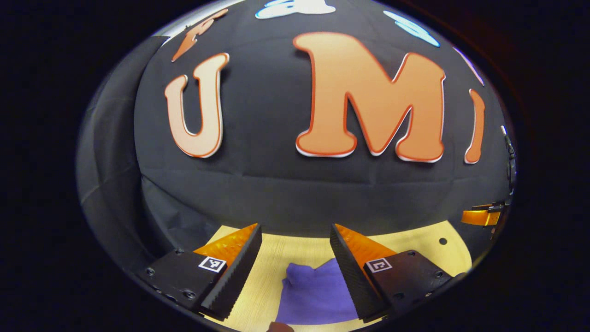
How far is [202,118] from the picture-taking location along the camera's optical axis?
1.088ft

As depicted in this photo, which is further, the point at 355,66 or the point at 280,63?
the point at 280,63

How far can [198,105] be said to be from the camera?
0.324 meters

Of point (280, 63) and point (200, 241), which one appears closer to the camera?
point (280, 63)

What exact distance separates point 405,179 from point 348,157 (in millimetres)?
202

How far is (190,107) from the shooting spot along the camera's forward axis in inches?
12.94

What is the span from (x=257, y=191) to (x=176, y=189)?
0.414 meters

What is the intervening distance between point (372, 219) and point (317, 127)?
0.375m

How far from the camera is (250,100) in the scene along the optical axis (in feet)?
0.953

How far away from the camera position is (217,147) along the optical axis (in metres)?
0.362

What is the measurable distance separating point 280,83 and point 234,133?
176 mm

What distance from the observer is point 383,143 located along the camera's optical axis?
0.264m

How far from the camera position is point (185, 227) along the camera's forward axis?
1.874ft

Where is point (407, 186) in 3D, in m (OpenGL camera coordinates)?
(0.334, -0.057, -0.339)

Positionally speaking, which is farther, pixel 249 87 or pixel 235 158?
pixel 235 158

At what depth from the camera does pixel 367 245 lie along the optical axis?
9.2cm

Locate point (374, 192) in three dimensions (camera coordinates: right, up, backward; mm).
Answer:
(215, -72, -353)

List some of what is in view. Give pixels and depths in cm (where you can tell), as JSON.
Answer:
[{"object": "purple garment", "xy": [315, 295]}, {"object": "wooden table", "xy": [295, 251], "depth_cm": 47.1}]
